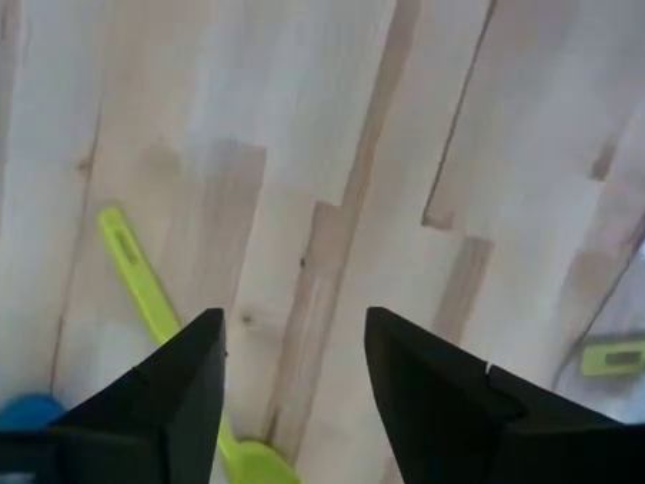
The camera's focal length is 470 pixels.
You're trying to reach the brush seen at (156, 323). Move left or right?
Left.
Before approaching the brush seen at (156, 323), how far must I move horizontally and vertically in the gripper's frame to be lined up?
Left 6.8cm and down 6.7cm.
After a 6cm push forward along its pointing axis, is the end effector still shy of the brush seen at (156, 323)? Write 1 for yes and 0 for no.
1
